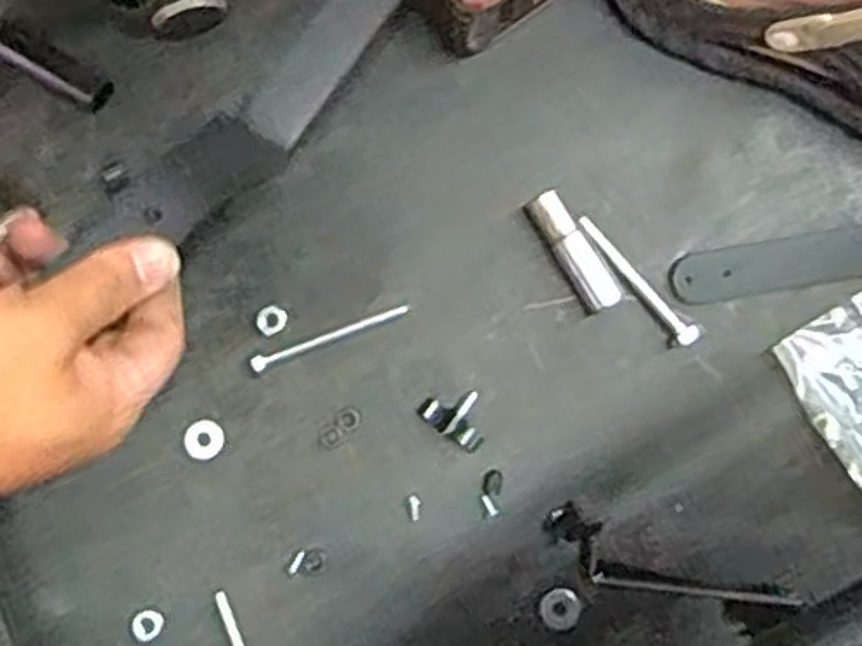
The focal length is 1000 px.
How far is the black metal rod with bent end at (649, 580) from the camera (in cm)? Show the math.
Edges: (552, 510), (794, 607)
Real size ≈ 15.1 cm
Apparent size = √((794 − 552)² + (607 − 510)²) = 261 px
Distance from the camera = focal length × real size / apparent size = 1000 × 15.1 / 261 = 57.9 cm
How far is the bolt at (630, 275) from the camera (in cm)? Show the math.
Edges: (579, 221), (698, 340)
Real size ≈ 10.2 cm
Apparent size = √((698 − 579)² + (340 − 221)²) = 168 px
Distance from the camera = focal length × real size / apparent size = 1000 × 10.2 / 168 = 60.7 cm
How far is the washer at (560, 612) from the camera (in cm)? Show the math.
Edges: (537, 609), (583, 609)
Real size ≈ 2.7 cm
Apparent size = 583 − 537 = 46 px
Distance from the camera = focal length × real size / apparent size = 1000 × 2.7 / 46 = 58.7 cm
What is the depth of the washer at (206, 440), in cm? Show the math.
Edges: (183, 440), (225, 440)
Real size ≈ 2.5 cm
Apparent size = 225 − 183 = 42 px
Distance from the camera = focal length × real size / apparent size = 1000 × 2.5 / 42 = 59.5 cm
